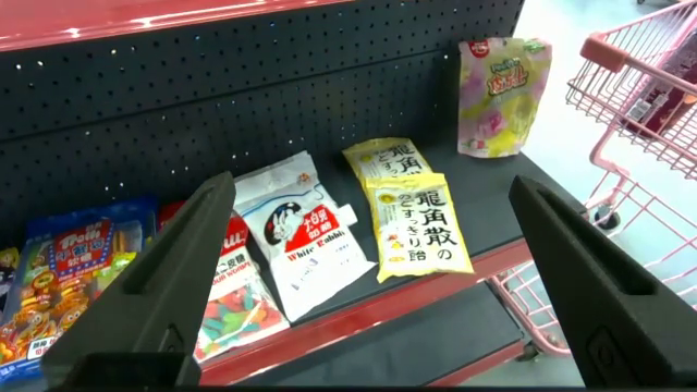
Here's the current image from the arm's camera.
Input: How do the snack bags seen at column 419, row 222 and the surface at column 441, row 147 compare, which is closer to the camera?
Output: The snack bags seen at column 419, row 222 is the nearer one.
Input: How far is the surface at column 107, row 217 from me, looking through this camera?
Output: I'd say 53.2 centimeters.
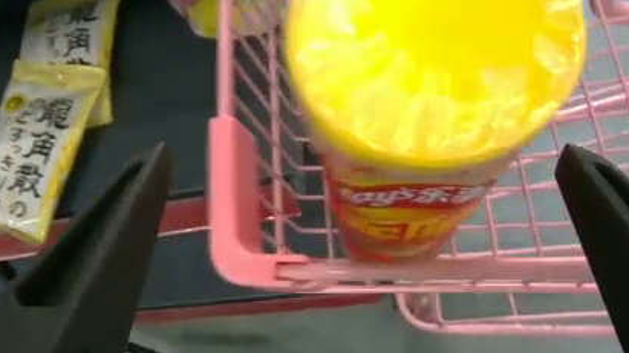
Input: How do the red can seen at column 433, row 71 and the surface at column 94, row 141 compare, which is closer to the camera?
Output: The red can seen at column 433, row 71 is the nearer one.
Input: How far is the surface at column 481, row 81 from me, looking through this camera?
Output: I'd say 10.6 centimeters.
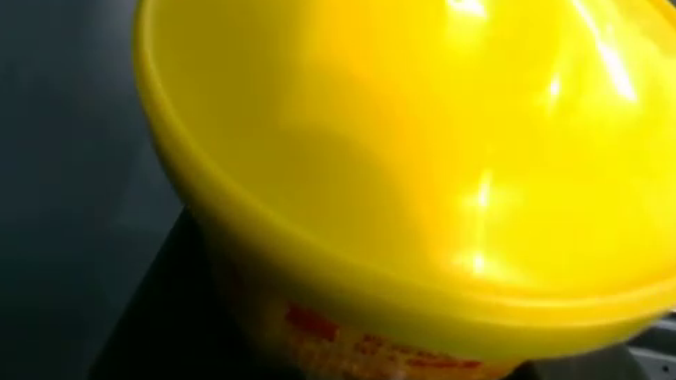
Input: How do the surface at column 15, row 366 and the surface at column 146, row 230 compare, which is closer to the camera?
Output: The surface at column 15, row 366 is the nearer one.
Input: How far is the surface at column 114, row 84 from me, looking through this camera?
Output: I'd say 30.3 centimeters.
